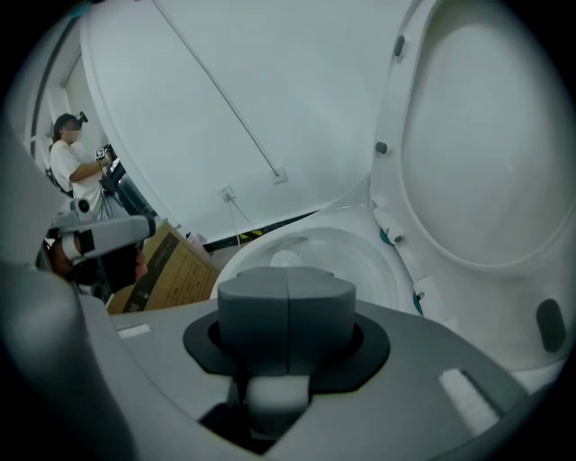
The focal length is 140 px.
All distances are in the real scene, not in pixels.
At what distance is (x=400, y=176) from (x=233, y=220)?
3.077 ft

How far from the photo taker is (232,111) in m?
0.520

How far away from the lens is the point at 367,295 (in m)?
0.259

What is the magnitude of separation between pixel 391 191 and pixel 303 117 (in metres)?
0.612

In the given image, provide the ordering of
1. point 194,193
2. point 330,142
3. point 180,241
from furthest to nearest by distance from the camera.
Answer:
point 194,193
point 330,142
point 180,241

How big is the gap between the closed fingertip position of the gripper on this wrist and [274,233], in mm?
263

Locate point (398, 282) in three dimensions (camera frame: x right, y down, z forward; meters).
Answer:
(0.185, 0.094, 0.182)

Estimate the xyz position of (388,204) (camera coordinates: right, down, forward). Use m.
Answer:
(0.192, -0.041, 0.225)

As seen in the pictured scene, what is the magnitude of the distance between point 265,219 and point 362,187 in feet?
2.365

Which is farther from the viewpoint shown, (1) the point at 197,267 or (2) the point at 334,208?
(1) the point at 197,267

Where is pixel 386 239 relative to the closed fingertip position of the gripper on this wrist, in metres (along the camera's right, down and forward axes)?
(0.203, -0.026, 0.129)

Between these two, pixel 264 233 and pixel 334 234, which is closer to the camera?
pixel 334 234

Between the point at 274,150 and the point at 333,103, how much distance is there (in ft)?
1.290

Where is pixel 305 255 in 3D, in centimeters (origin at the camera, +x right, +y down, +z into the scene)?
(5.1, 8.5, 39.2)

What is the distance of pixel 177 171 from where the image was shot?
671 millimetres

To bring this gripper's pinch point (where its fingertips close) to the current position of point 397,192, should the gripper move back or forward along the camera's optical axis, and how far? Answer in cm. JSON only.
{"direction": "forward", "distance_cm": 8.8}

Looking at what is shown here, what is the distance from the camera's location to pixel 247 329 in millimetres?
55

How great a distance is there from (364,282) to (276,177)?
68.2 cm

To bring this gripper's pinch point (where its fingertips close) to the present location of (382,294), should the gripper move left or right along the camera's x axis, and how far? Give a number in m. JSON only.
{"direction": "right", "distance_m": 0.198}

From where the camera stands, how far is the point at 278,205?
879 mm

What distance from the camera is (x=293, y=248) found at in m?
0.399

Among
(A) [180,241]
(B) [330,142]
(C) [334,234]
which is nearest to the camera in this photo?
(C) [334,234]

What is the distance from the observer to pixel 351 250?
0.324m

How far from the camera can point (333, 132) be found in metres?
0.620

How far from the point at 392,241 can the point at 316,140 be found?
25.66 inches

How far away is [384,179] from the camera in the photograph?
0.221 m

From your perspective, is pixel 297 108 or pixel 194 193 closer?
pixel 297 108
